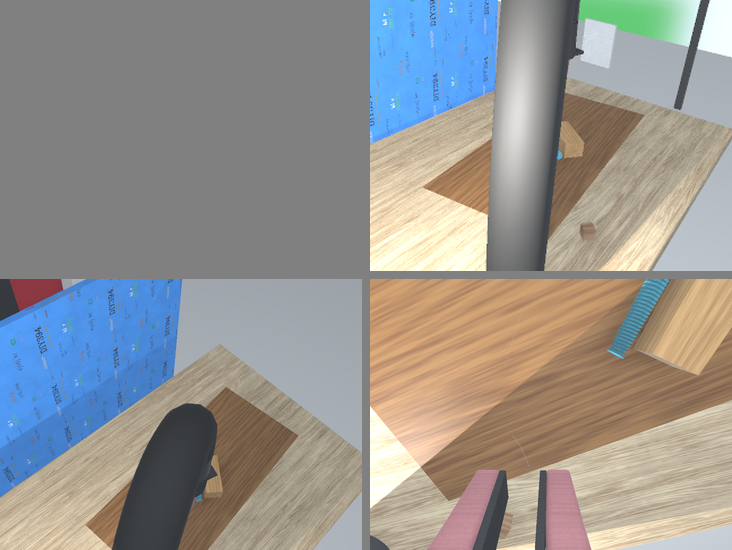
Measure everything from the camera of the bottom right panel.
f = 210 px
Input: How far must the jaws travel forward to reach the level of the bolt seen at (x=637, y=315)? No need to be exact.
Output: Still 11 cm.
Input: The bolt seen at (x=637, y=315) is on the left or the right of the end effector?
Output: Hmm, right.
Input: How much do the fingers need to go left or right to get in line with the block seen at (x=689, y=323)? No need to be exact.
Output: I'd say 11 cm to the right.
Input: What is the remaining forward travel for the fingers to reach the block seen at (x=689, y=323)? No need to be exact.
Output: 9 cm from the fingertips.
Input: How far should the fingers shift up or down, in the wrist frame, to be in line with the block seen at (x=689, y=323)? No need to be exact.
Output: 6 cm up in the wrist view.
